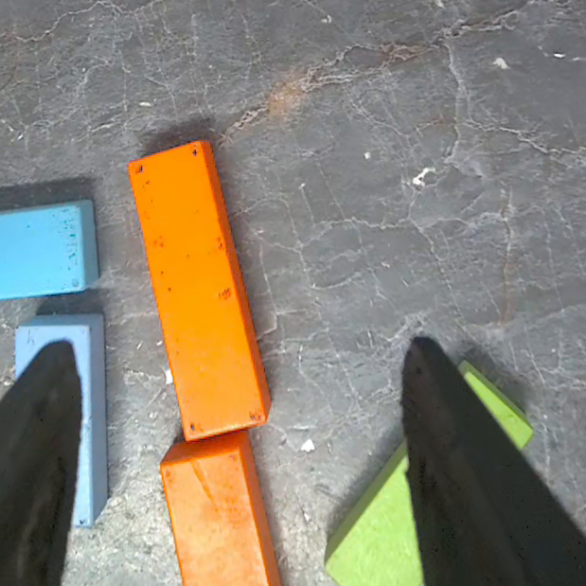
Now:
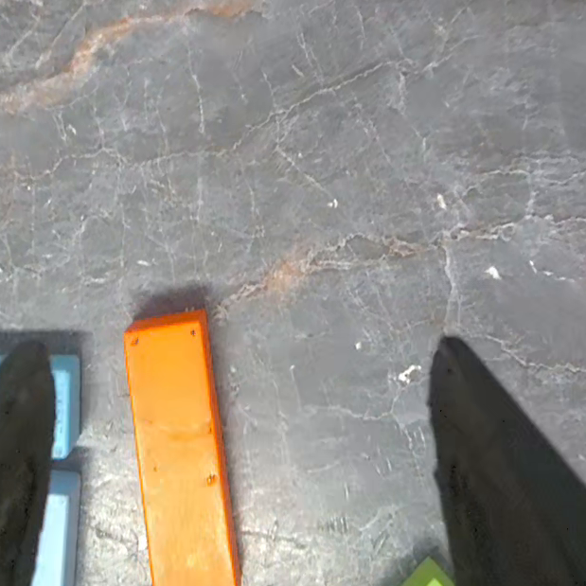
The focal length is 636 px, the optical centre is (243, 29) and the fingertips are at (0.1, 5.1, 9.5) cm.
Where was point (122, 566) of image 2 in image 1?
[153, 403]
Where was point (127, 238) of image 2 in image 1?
[128, 82]
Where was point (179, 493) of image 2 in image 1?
[195, 309]
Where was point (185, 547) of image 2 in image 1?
[206, 362]
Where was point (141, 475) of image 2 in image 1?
[159, 303]
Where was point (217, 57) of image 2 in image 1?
out of view
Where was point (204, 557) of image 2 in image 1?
[227, 371]
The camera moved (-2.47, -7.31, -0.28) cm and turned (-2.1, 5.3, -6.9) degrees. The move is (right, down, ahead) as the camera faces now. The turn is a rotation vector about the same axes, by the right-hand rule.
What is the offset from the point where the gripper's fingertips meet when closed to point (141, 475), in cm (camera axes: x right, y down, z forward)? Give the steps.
Same point in image 1: (159, 303)
Lens distortion: small
Without the rotation = (159, 303) rotated by (2.1, -5.3, 6.9) degrees = (69, 265)
Parallax in y = 265 − 475 = -210 px
Pixels from centre = 265 − 29 = 236 px
Depth = (focal length × move down − pixels from centre × move ahead) / parallax = (636 × (-7.31) − 236 × (-0.28)) / (-210) = (-4649.16 − (-66.08)) / (-210) = -4583.08 / (-210) = 21.8 cm
Right of the camera ≈ -3.5 cm
Down from the camera ≈ 14.3 cm
From the fingertips = (right, down, depth) − fingertips = (-3.5, 14.3, 21.8) − (0.1, 5.1, 9.5) = (-3.6, 9.2, 12.3) cm
Would closing now pinch that exact spot? no
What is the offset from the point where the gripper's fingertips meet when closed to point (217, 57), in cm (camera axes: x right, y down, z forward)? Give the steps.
Same point in image 1: out of view, so can't triangulate
Estimated depth ≈ 25.6 cm
Right of the camera = (x − centre x) × depth / focal length = (217 − 243) × 25.6 / 636 = -1.0 cm
Down from the camera = (y − centre y) × depth / focal length = (57 − 29) × 25.6 / 636 = 1.1 cm
From the fingertips = (right, down, depth) − fingertips = (-1.0, 1.1, 25.6) − (0.1, 5.1, 9.5) = (-1.1, -4.0, 16.1) cm
Would closing now pinch that exact spot? no
